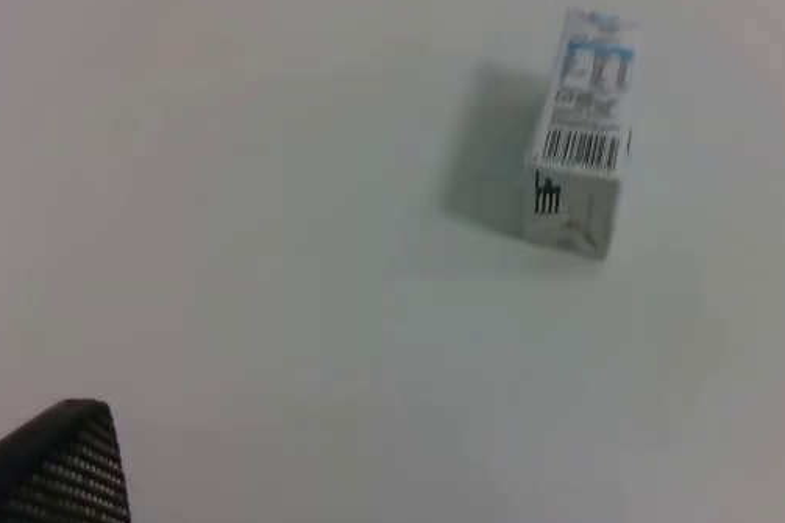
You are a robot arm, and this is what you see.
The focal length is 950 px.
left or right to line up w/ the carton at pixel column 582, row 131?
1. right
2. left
1. right
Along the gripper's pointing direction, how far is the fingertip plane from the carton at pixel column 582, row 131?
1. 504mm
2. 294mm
2. 294mm
